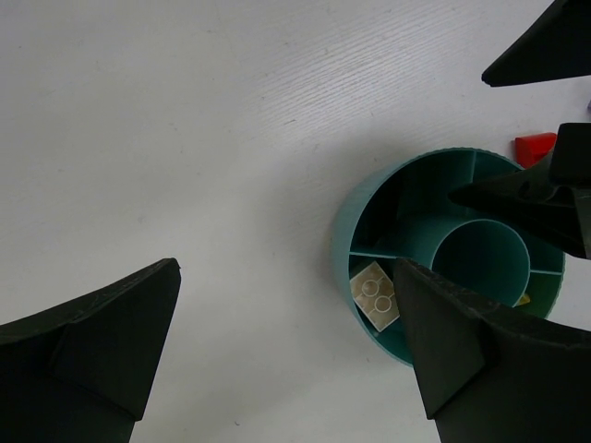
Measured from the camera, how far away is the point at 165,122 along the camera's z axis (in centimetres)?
30.1

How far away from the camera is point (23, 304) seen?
0.30m

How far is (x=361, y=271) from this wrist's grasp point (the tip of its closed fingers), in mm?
127

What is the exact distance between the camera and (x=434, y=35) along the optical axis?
311 millimetres

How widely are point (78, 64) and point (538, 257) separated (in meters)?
0.38

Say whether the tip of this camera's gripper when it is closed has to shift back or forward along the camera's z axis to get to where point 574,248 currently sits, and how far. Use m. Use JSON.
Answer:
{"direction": "forward", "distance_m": 0.032}

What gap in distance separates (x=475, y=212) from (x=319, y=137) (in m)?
0.14

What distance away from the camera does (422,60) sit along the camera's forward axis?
31.2 centimetres

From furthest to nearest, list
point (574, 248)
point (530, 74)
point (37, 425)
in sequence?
point (530, 74) → point (574, 248) → point (37, 425)

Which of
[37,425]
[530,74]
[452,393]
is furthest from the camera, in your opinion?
[530,74]

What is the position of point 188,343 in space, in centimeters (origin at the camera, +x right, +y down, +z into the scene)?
(-9.7, 10.4, 31.9)

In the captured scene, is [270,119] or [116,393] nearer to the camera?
[116,393]

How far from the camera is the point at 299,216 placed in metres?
0.32

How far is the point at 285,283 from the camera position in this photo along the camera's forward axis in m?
0.32

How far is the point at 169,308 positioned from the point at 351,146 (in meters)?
0.22

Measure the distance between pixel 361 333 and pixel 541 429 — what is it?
0.27m

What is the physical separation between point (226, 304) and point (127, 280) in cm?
21.0

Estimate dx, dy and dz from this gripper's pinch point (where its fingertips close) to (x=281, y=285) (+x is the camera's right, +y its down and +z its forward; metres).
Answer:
(-0.009, 0.036, 0.171)

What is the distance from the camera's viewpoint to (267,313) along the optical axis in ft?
1.06

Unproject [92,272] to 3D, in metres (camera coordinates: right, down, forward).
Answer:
(-0.176, 0.039, 0.307)

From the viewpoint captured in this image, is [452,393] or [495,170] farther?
[495,170]

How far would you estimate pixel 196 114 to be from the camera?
0.991 feet

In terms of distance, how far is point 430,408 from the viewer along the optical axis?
0.11 meters

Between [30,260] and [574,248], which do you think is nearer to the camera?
[574,248]

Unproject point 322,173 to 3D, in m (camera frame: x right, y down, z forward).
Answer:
(0.021, -0.047, 0.314)

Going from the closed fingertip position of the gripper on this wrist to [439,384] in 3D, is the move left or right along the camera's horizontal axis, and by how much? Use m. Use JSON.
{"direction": "right", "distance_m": 0.047}

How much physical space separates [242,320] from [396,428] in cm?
18.2
